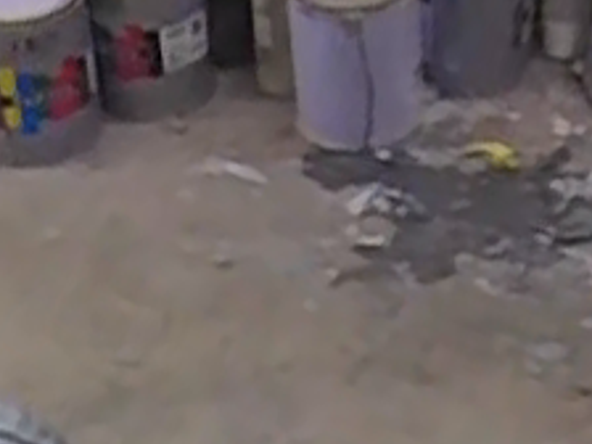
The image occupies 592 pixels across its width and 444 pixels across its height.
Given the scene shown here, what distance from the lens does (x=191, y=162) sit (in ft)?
4.050

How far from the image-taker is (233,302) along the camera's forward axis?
3.572ft

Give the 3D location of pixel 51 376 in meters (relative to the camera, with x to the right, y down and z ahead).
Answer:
(-0.150, 0.095, 0.965)

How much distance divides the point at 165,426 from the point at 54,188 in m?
0.303

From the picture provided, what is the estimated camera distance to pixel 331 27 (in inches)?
47.49

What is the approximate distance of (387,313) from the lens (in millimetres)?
1086

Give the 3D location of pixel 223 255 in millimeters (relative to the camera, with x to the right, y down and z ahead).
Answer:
(-53, 24, 1146)

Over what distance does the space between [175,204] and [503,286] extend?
26.1 cm

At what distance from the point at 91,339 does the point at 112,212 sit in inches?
7.14

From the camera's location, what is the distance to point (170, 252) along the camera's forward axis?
44.94 inches

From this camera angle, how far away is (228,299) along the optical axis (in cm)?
109.2

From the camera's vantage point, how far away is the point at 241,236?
1164mm

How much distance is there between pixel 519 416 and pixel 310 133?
1.250 ft

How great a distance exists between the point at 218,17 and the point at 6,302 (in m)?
0.403

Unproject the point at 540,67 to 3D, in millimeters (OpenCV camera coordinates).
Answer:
(204, -129, 1281)

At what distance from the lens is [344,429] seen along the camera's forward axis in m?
0.965

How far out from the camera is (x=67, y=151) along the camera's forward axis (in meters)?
1.251

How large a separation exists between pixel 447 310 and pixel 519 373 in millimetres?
78
